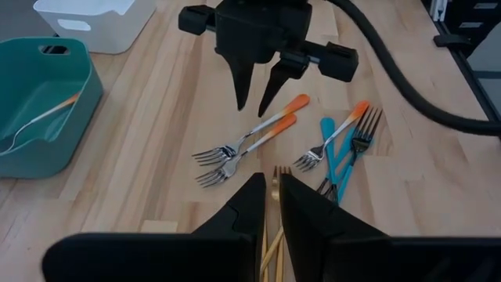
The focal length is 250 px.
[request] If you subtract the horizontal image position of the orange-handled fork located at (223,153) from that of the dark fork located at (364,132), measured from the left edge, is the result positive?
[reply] Yes.
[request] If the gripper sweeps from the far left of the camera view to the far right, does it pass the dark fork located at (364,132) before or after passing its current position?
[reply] After.
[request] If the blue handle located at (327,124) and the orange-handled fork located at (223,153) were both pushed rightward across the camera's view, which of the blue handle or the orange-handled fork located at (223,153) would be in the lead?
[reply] The blue handle.
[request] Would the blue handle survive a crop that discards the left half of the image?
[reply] Yes.
